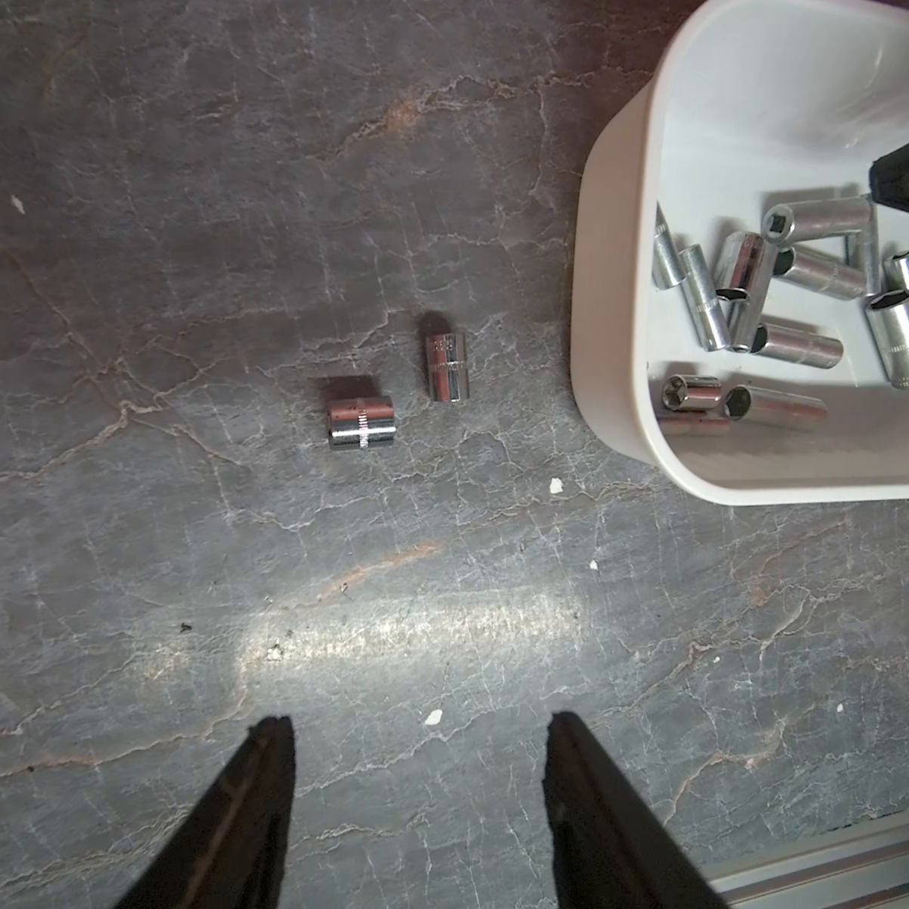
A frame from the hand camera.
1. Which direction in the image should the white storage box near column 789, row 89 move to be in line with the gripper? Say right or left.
left
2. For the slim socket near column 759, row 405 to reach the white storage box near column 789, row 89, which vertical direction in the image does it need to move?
up
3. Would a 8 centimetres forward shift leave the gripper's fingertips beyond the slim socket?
no
